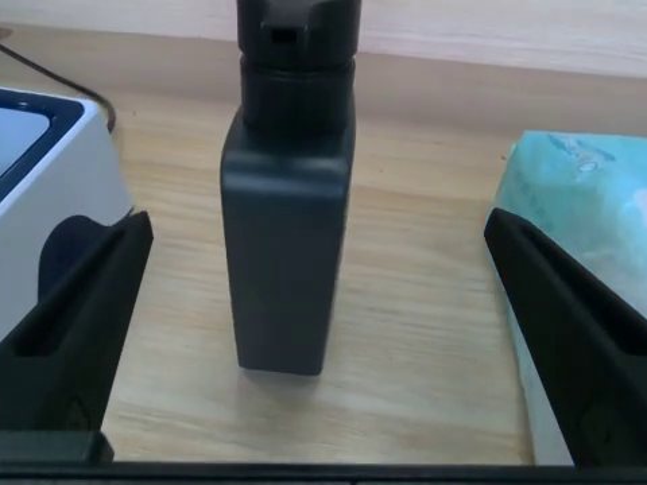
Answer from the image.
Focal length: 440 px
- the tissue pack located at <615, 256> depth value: 14 cm
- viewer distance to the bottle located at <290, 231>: 11 cm
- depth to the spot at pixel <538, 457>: 16 cm
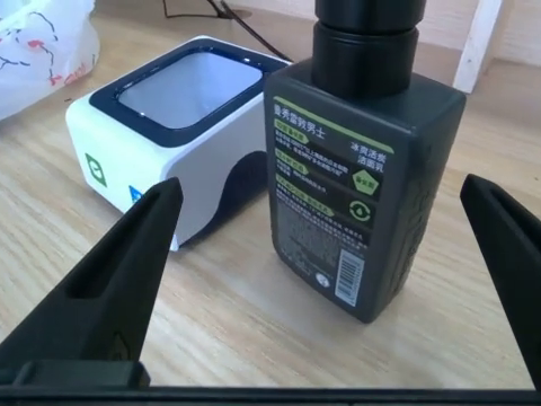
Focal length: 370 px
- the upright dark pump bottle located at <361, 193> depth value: 12 cm
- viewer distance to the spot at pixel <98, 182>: 23 cm
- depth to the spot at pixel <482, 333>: 16 cm
